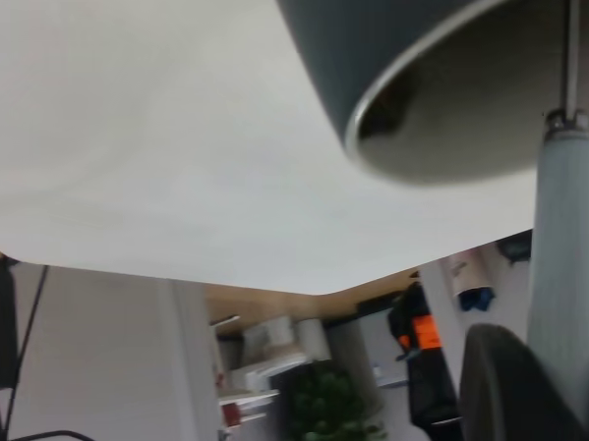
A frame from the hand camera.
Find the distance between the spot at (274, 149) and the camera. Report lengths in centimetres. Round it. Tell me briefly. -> From the lens, the spot at (274, 149) is about 31 cm away.
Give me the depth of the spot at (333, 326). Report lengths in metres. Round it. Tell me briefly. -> The distance from the camera to the spot at (333, 326) is 5.39 m.
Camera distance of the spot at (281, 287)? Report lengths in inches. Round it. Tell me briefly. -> The range from the camera to the spot at (281, 287) is 23 in.
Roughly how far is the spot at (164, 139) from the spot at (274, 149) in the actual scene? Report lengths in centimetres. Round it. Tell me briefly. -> The straight-line distance between the spot at (164, 139) and the spot at (274, 149) is 6 cm.
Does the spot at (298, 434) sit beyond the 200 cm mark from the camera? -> yes
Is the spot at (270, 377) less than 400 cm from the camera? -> no
